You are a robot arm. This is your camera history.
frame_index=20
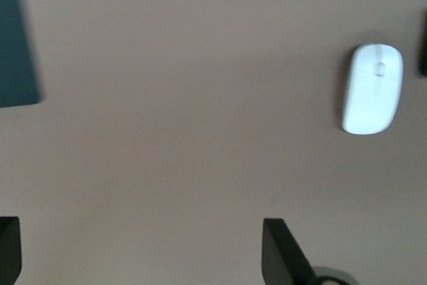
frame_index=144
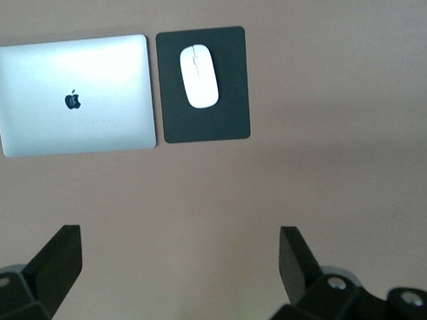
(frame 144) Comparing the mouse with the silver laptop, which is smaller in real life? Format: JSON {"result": "mouse"}
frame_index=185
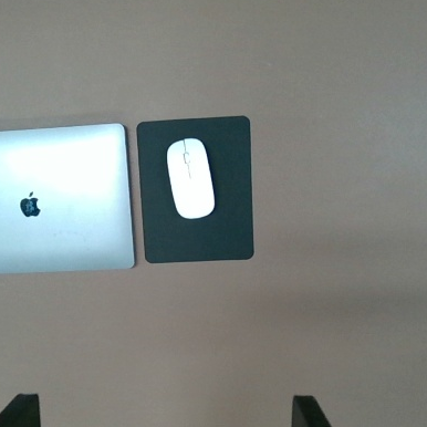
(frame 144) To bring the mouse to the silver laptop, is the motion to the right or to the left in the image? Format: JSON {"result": "left"}
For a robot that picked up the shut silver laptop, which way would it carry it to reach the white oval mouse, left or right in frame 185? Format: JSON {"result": "right"}
